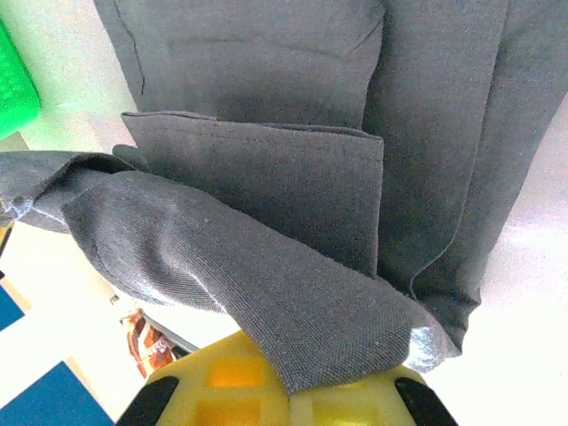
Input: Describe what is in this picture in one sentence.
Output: A dark grey cloth garment lies on a pale surface with part of it lifted over a yellow gripper, and there is a bright green object in one corner and blue shapes in another.
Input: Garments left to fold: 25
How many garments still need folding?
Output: 25 garments
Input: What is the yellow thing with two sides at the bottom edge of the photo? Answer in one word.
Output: Gripper
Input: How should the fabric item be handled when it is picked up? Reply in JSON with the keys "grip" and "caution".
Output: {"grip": "pinch a folded edge firmly but gently", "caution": "lift slowly so it does not snag, stretch or bunch up"}
Input: Is the spot at pixel 153,129 nearer than 0.1 m to the camera or not? Return JSON.
Output: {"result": false}
Input: camera to the spot at pixel 337,57 longer than camera to the grey shirt at 266,72? Return JSON.
Output: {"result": false}
